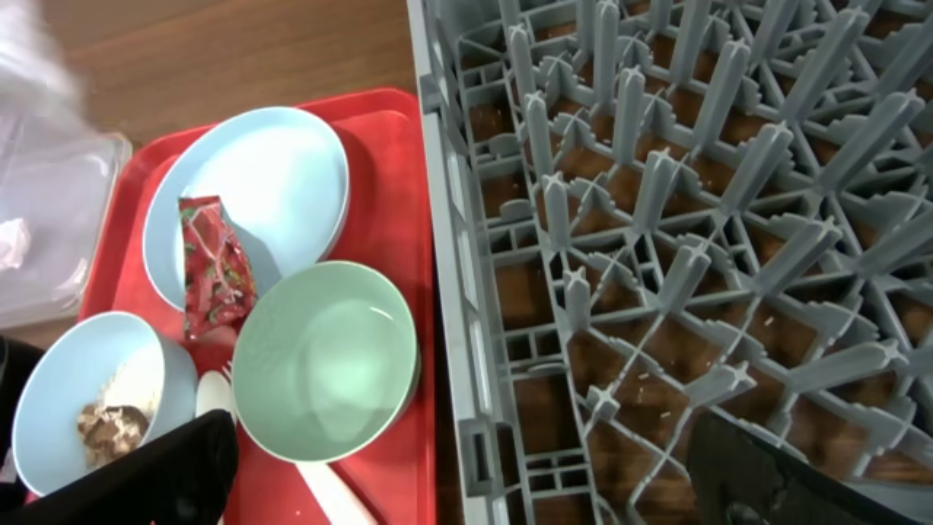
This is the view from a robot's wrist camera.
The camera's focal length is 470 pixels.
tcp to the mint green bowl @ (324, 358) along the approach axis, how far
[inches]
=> Approx. 7.7 inches.
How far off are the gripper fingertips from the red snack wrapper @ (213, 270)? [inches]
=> Approximately 12.2 inches.
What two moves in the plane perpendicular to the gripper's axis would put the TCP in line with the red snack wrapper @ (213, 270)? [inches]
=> Left: 7.2 inches; down: 3.0 inches.
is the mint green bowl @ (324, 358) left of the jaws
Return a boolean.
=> True
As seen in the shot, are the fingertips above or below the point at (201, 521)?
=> Above.
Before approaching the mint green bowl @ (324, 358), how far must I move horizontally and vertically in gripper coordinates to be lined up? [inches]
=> Left: 3.8 inches; down: 4.9 inches.
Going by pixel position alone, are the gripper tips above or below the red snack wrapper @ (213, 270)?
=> Below.
